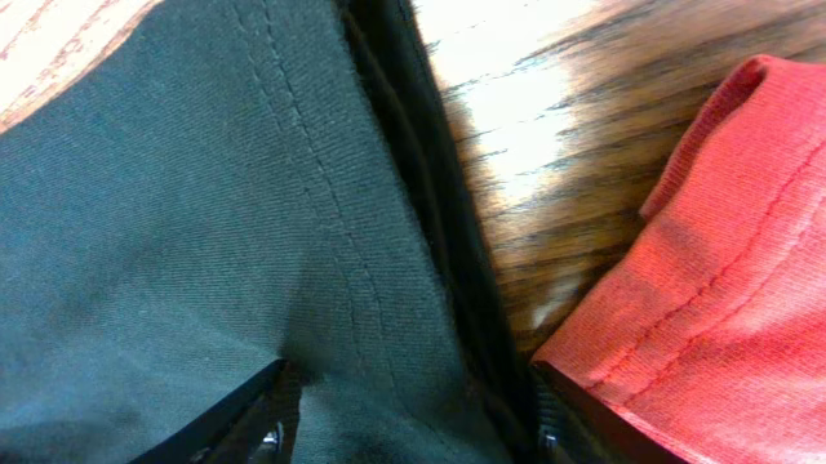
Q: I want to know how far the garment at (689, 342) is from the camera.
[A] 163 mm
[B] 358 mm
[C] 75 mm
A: [C]
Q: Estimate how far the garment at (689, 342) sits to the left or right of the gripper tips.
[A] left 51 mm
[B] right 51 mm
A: [B]
